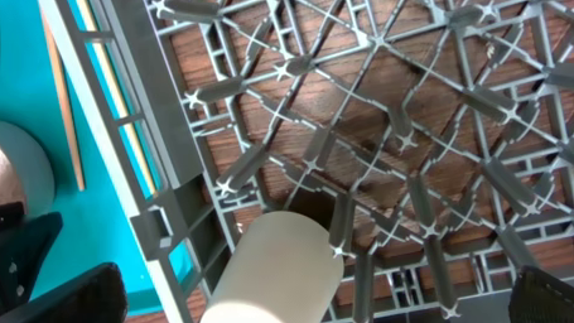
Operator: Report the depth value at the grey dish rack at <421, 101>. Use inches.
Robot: about 11.2 in
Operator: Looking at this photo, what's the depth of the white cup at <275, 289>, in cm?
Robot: about 22.6 cm
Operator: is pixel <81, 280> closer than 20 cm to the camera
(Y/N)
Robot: Y
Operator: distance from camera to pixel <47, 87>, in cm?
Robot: about 34.3 cm
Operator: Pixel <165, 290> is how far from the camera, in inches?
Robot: about 10.0 in
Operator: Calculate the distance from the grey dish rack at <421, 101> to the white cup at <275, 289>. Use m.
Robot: about 0.162 m
